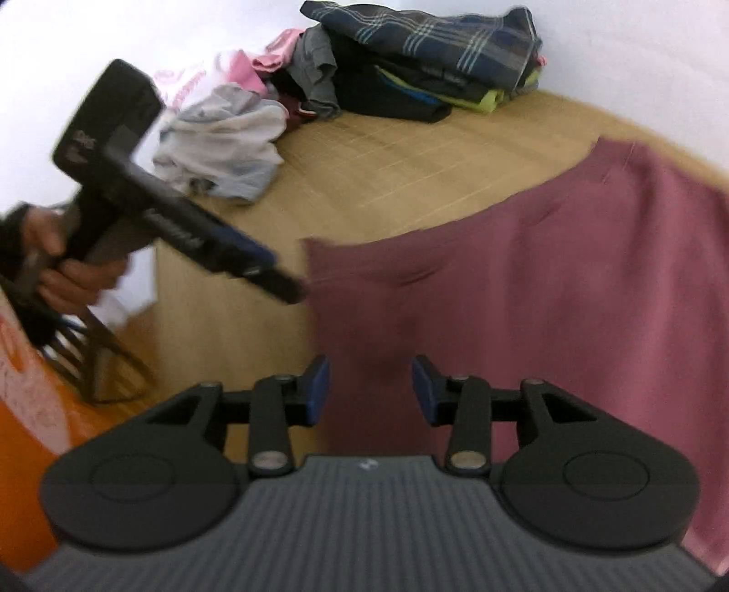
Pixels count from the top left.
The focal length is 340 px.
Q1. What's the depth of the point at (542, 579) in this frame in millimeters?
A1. 33

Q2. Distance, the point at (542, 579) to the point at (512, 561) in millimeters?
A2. 6

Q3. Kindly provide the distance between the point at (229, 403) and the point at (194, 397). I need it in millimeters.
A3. 10

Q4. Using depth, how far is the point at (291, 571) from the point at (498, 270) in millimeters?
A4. 220

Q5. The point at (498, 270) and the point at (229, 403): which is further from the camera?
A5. point at (498, 270)

